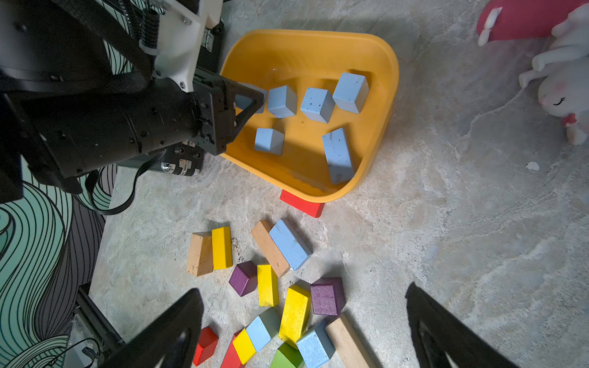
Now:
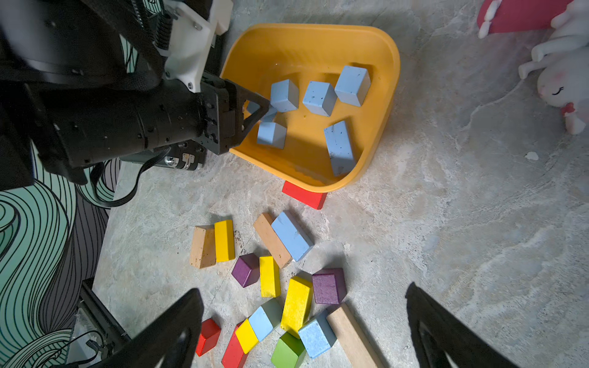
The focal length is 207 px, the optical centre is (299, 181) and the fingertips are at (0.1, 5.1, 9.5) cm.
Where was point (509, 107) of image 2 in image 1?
[509, 116]
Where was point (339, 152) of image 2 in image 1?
[337, 160]
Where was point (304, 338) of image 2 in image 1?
[302, 349]
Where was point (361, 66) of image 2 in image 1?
[359, 72]
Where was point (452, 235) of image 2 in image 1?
[452, 245]
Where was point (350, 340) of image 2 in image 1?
[349, 352]
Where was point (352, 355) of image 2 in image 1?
[350, 367]
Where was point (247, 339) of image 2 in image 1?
[244, 349]
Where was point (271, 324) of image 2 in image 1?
[269, 334]
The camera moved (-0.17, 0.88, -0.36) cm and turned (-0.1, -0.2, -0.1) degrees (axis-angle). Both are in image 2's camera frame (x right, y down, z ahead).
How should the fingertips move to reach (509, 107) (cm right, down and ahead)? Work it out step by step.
In image 1: (509, 116)
Lens distortion: small
With the camera's turn undone = (509, 116) rotated by (0.1, 0.2, 0.1) degrees = (511, 116)
Parallax in y = 116 − 107 = 9 px, too small to triangulate
Depth by eye ≈ 19.9 cm
Right of the camera ≈ 20.3 cm
Down from the camera ≈ -6.7 cm
Offset = (right, down, depth) − fingertips = (20.3, -6.7, 19.9) − (0.1, 5.1, 9.5) = (20.2, -11.8, 10.4) cm
Between the fingers? no
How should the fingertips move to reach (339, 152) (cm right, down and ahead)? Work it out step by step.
In image 1: (337, 160)
Lens distortion: small
With the camera's turn undone = (337, 160) rotated by (0.1, 0.2, 0.1) degrees = (338, 160)
Parallax in y = 160 − 152 = 8 px, too small to triangulate
Depth by eye ≈ 25.5 cm
Right of the camera ≈ 4.9 cm
Down from the camera ≈ -3.3 cm
Offset = (right, down, depth) − fingertips = (4.9, -3.3, 25.5) − (0.1, 5.1, 9.5) = (4.8, -8.4, 16.0) cm
Between the fingers? no
